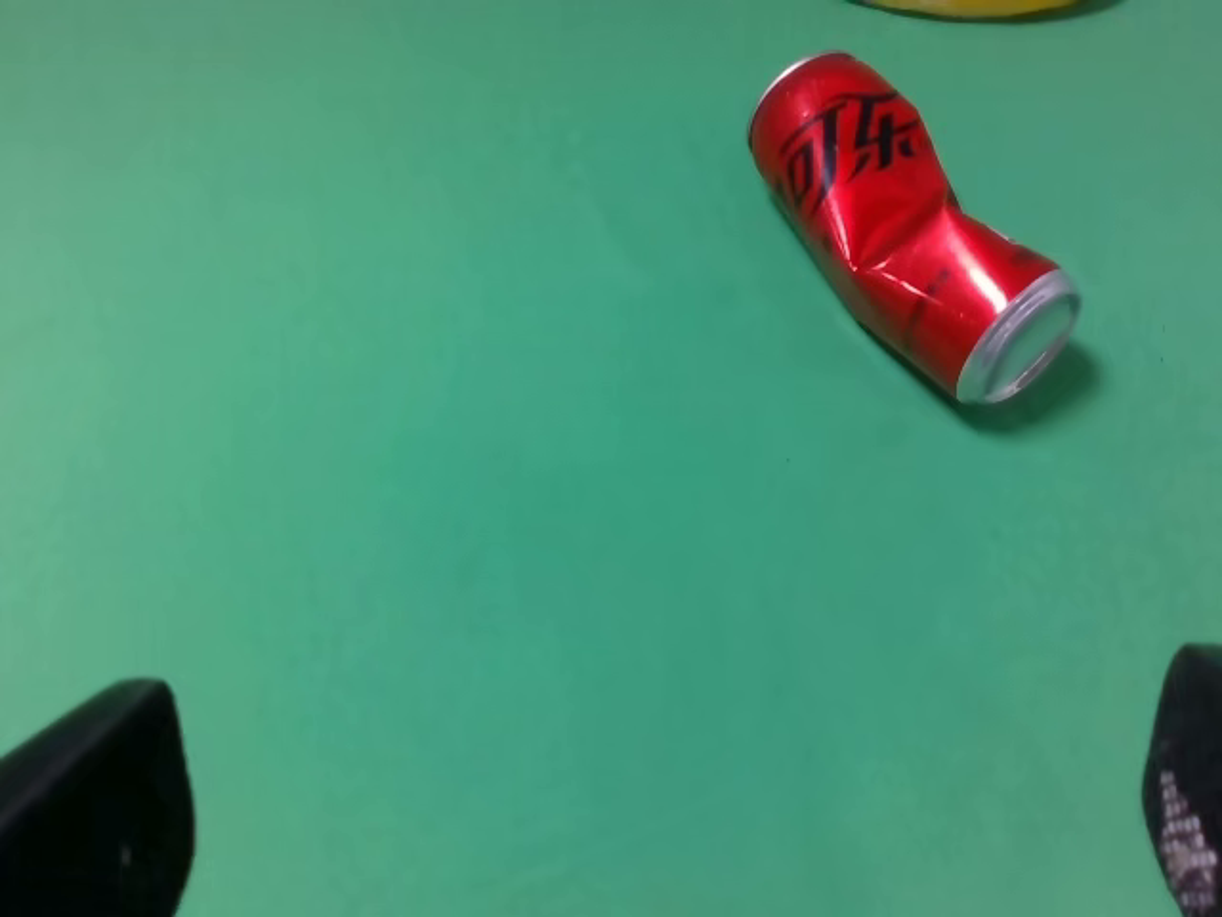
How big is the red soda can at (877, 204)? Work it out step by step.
True span ≈ 15.1 cm
Endpoints: (770, 86), (1034, 378)
Apparent span = sqrt((1034 - 770)^2 + (378 - 86)^2) = 394 px
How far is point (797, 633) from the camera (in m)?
0.369
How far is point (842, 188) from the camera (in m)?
0.414
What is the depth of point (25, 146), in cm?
50.0
